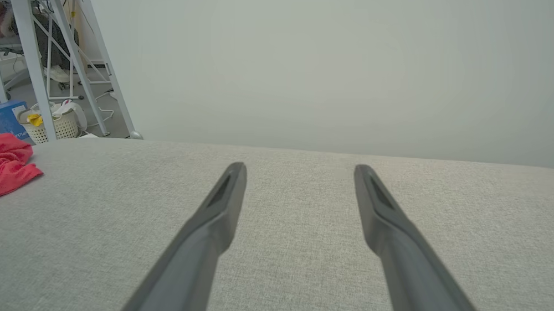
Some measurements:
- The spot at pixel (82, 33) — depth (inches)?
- 88.5 inches
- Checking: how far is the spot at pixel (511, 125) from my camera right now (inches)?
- 19.0 inches
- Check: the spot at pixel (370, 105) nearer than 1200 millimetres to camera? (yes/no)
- yes
